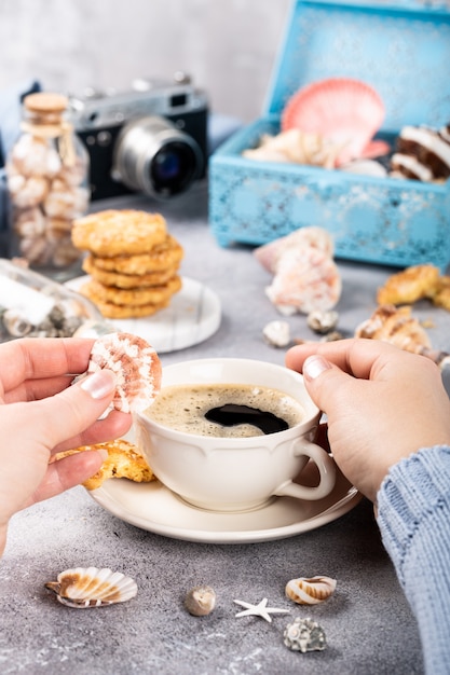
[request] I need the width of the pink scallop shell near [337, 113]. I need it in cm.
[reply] 8.3 cm
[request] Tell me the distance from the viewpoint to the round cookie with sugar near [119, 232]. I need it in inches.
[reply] 37.8 in
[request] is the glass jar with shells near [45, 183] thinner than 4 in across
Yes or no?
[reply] yes
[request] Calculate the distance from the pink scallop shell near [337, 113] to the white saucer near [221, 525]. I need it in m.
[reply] 0.547 m
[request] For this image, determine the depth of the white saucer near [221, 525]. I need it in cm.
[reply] 74.7 cm
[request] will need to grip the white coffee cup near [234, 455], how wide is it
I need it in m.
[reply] 0.106 m
